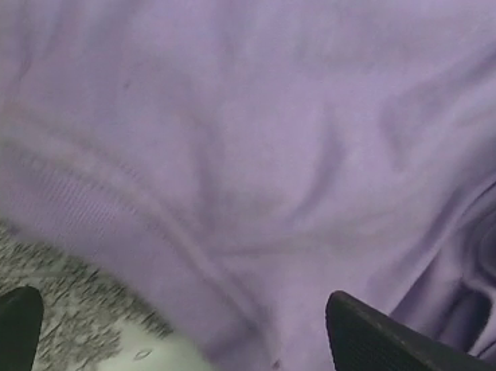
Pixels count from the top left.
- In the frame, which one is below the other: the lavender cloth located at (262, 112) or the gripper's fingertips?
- The gripper's fingertips.
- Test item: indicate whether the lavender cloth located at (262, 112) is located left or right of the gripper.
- Right.
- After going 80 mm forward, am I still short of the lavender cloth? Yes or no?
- No.
